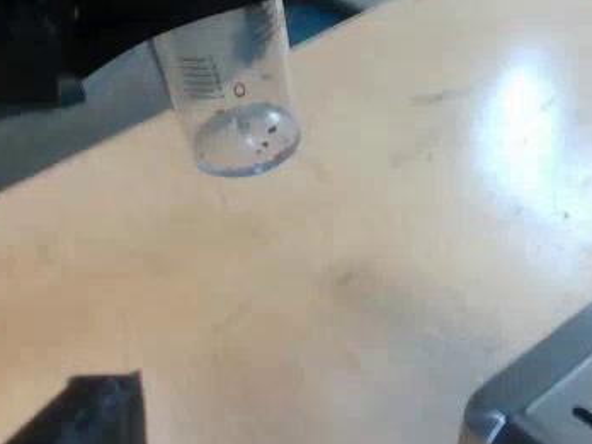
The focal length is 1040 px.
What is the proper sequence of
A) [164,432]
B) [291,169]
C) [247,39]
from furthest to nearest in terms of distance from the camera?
[291,169] > [164,432] > [247,39]

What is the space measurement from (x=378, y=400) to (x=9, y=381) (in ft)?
0.584

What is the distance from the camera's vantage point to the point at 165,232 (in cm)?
57.6

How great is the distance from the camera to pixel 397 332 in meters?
0.481

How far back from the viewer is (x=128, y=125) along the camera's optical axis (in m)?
2.220

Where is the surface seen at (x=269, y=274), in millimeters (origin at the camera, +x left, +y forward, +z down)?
(13, 532, 27)

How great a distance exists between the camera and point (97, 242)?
58.0cm

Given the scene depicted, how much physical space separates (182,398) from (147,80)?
1.962 metres

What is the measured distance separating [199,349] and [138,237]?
4.06 inches

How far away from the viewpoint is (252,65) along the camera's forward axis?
13.23 inches

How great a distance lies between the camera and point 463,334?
0.472 m

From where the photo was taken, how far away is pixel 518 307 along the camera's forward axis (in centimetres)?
47.9

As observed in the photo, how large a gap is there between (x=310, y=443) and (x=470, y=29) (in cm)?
35.7

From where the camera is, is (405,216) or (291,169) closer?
(405,216)

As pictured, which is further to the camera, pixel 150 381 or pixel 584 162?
pixel 584 162

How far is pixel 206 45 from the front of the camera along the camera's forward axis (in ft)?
1.064

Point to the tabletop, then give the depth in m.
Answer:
(378, 228), 0.545 m

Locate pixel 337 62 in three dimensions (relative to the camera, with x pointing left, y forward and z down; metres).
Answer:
(-0.028, 0.690, -0.107)
